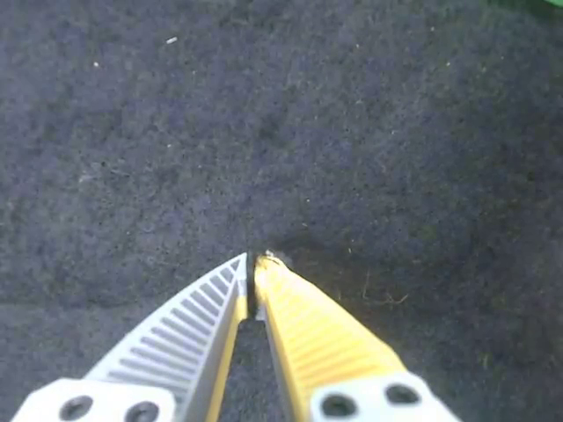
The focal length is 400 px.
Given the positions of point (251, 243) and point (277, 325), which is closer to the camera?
point (277, 325)

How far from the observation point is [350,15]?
0.394ft

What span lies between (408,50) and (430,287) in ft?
0.25

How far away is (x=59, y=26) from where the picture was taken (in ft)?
0.40

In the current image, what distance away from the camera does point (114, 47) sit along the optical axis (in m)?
0.12

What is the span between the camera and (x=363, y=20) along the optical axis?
0.395 ft

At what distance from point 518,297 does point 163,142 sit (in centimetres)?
12.9

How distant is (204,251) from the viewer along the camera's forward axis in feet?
0.44

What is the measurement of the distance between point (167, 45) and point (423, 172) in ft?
0.29

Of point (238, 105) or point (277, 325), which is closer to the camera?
point (277, 325)

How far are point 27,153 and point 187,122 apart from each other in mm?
53

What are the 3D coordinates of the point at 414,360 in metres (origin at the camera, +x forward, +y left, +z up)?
(0.140, -0.050, -0.054)

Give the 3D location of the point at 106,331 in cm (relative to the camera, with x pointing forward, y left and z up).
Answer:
(14.1, 5.8, -4.4)

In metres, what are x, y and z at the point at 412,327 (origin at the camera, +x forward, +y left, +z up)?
(0.138, -0.048, -0.042)

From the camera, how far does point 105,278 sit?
13.7 centimetres

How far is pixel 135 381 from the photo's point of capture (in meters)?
0.08

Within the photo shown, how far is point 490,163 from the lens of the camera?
12.8 centimetres

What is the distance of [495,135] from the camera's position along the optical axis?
0.414 ft

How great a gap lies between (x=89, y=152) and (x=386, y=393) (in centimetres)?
11.0

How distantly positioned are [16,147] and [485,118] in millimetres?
149

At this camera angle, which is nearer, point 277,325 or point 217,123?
point 277,325
